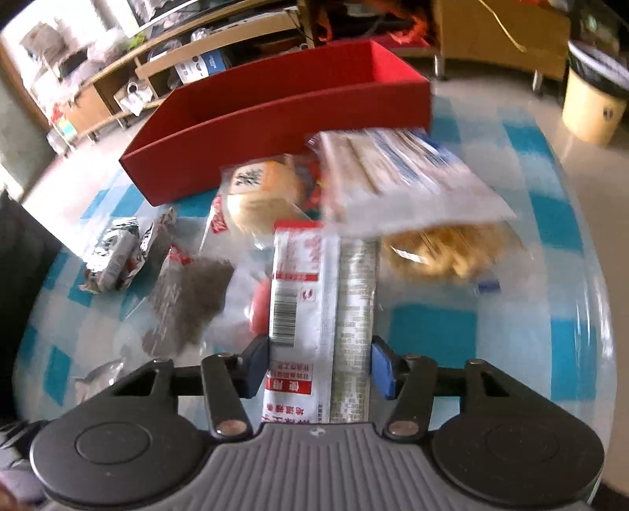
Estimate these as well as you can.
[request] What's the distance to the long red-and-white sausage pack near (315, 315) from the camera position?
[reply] Approximately 13 centimeters.
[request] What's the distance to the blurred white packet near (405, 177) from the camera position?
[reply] Approximately 14 centimeters.
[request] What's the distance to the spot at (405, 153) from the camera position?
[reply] Approximately 17 centimeters.
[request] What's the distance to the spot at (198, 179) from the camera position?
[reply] Approximately 25 centimeters.
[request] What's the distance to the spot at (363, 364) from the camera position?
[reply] Approximately 12 centimeters.
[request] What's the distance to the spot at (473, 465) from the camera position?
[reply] Approximately 4 centimeters.
